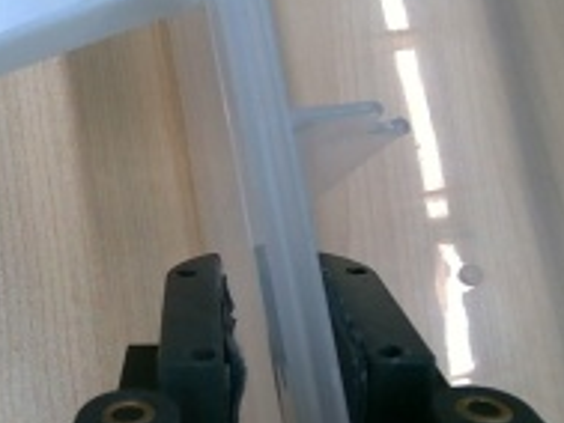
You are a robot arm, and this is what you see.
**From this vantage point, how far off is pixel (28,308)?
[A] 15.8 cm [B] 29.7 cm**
[A]

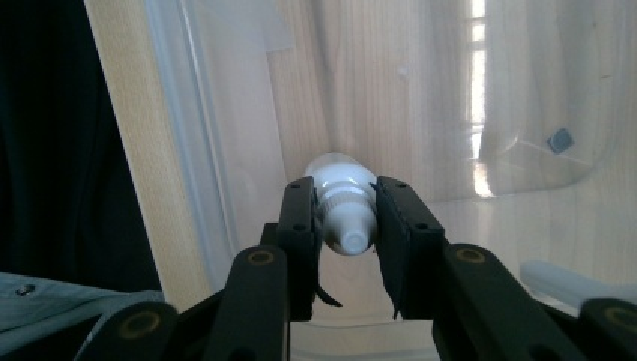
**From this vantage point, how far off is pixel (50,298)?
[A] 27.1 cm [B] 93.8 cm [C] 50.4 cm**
[A]

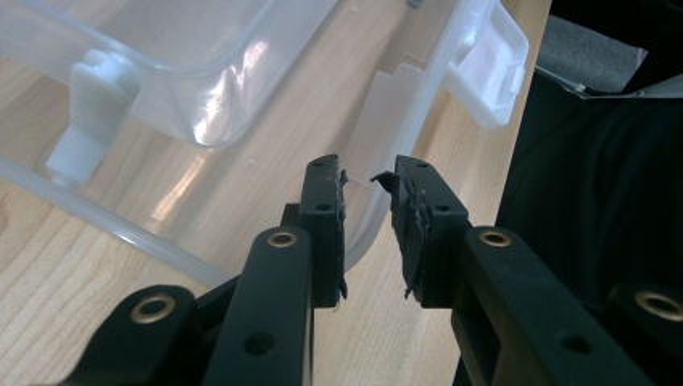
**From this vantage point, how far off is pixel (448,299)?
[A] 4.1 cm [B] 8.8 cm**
[B]

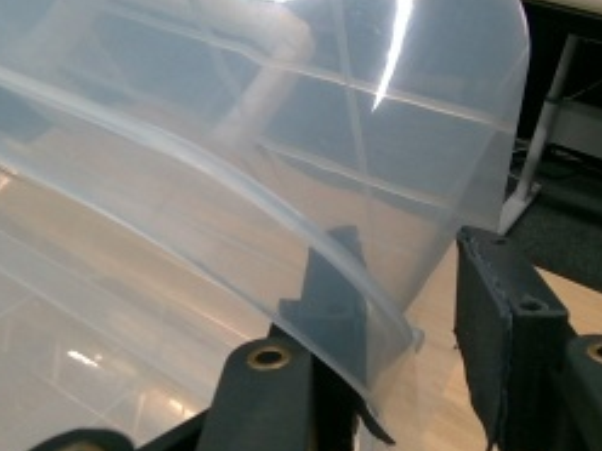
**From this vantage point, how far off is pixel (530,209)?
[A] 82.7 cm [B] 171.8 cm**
[B]

